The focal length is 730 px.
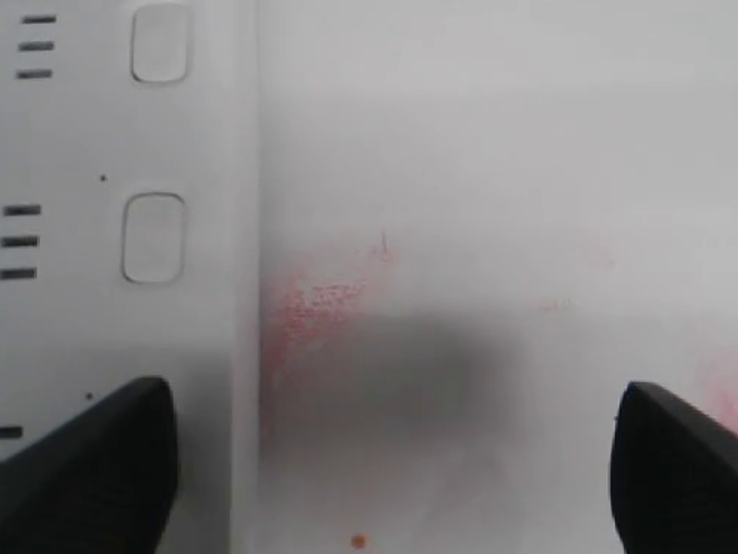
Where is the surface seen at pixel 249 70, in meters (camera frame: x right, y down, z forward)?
(-0.027, -0.047, 0.165)

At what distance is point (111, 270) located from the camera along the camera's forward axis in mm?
140

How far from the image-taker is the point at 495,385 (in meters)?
0.16

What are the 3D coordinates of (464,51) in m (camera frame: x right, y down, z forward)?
(0.024, -0.057, 0.183)

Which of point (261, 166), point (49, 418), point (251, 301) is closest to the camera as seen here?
point (49, 418)

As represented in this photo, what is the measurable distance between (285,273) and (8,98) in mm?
67

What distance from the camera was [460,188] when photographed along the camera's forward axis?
0.17 metres

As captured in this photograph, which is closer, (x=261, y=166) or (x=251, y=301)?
(x=251, y=301)

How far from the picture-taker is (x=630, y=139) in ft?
0.58

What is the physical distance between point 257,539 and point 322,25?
12.3cm

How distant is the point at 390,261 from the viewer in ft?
0.56

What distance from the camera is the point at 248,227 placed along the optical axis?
0.507 ft

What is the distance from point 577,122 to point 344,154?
0.06 metres

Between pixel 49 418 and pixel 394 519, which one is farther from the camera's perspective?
pixel 394 519

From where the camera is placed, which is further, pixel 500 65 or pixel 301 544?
pixel 500 65

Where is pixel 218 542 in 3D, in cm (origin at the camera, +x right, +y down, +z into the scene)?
(-2.6, 4.6, 12.9)

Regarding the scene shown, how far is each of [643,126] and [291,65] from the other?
0.09m

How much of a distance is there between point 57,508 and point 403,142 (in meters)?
0.12

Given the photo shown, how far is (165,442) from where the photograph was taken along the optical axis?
4.60 inches

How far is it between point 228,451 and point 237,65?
79mm

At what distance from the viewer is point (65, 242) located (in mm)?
142

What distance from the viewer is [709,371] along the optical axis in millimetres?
162

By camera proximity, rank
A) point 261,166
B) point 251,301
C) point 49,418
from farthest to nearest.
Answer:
point 261,166, point 251,301, point 49,418
